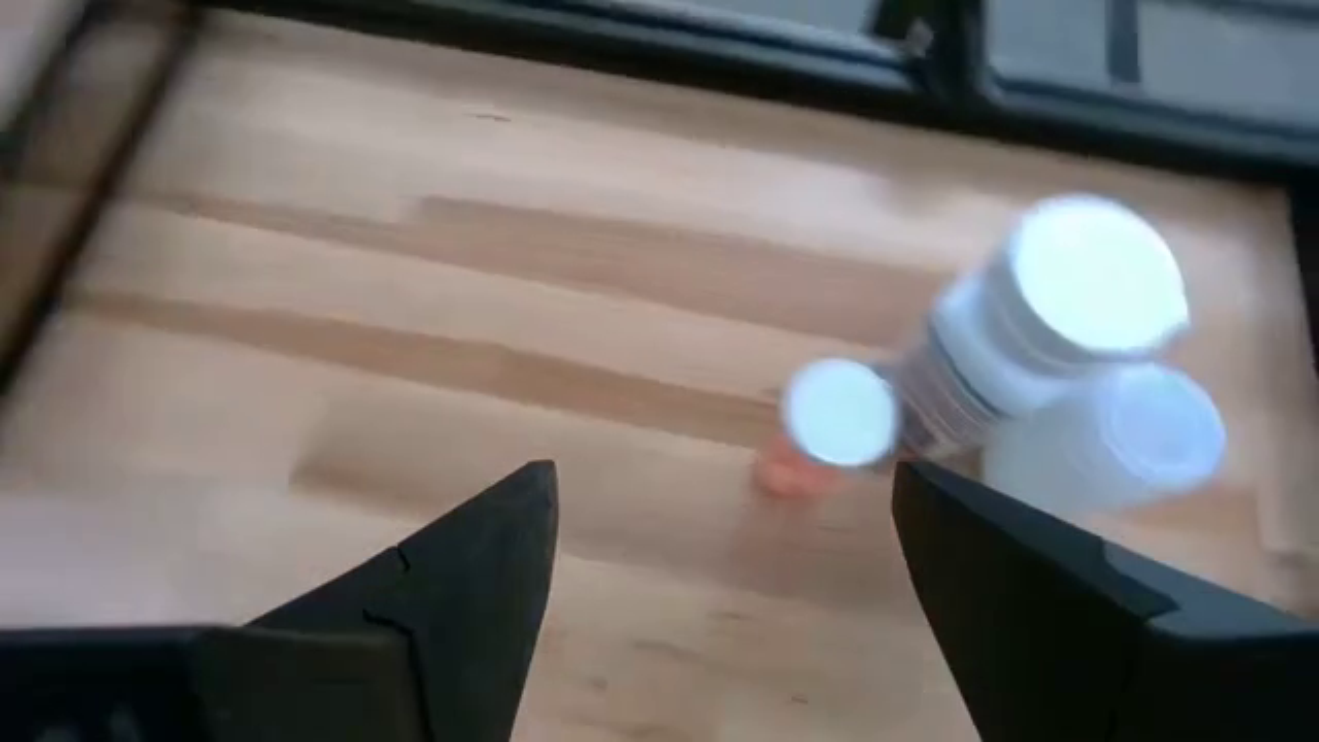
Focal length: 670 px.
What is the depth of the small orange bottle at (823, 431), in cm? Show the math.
Actual size ≈ 2.4 cm
Endpoints: (783, 415), (882, 455)
Apparent size = sqrt((882 - 783)^2 + (455 - 415)^2) = 107 px
Depth = focal length * actual size / apparent size = 670 * 2.4 / 107 = 15.0 cm
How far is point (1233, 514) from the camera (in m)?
0.211
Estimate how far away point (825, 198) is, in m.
0.250
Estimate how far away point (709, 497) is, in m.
0.209
